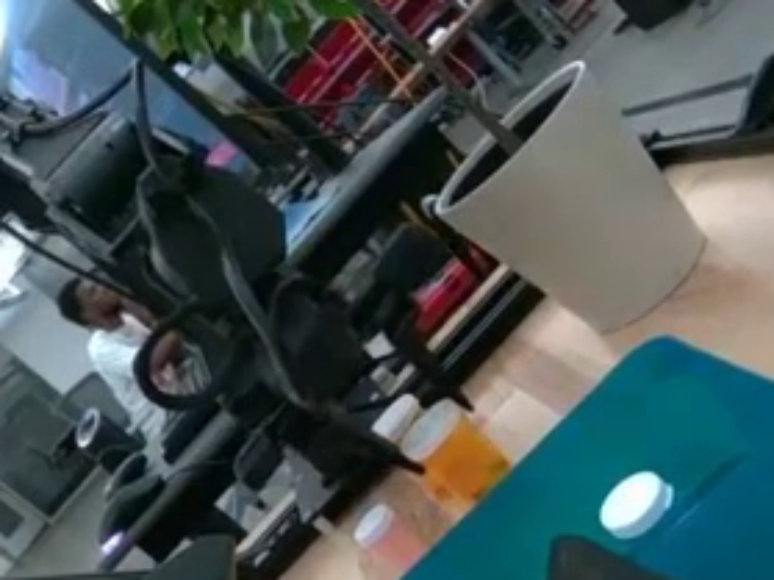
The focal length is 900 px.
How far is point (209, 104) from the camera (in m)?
1.085
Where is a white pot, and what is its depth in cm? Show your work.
Position in the image: (578, 215)
Endpoints: (518, 274), (642, 151)
Size in pixels = sqrt((642 - 518)^2 + (274 - 151)^2) = 175 px
Actual size: about 10.8 cm
Distance = focal length * actual size / size in pixels = 900 * 10.8 / 175 = 55.5 cm
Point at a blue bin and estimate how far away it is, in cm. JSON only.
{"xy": [769, 534], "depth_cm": 30.0}
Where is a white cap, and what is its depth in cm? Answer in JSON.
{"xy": [639, 500], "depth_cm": 33.0}
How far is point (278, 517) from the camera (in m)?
0.856
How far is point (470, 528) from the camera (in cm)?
42.3
